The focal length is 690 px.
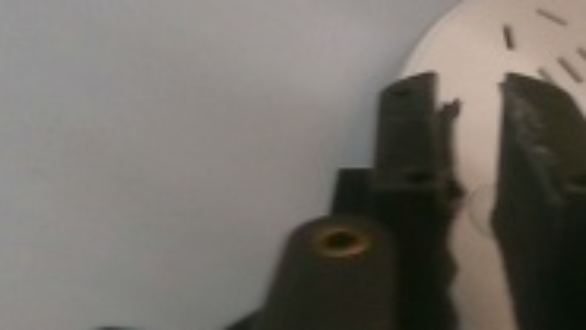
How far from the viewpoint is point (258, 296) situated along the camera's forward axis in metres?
0.151

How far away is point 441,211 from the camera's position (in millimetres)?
76

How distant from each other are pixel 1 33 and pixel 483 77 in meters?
0.120

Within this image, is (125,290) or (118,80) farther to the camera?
(118,80)

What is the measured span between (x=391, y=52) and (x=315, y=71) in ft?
0.072

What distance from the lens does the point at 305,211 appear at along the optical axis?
16.1 centimetres

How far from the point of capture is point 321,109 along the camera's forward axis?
175mm

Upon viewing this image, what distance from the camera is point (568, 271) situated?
7.5 centimetres

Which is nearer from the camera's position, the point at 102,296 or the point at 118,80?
the point at 102,296

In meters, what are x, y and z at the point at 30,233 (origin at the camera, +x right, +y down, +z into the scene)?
(-0.054, 0.014, 0.157)

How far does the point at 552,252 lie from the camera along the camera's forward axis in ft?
0.247

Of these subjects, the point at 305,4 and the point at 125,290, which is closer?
the point at 125,290

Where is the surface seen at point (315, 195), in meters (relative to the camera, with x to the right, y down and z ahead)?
(0.006, 0.007, 0.163)

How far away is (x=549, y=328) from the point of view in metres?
0.076

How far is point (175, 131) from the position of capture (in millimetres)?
170

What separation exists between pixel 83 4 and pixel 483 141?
0.115 m

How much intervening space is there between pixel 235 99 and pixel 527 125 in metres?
0.098

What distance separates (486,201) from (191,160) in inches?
2.96

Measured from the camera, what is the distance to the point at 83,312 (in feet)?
0.488

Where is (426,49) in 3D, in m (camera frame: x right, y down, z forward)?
(0.030, -0.026, 0.149)
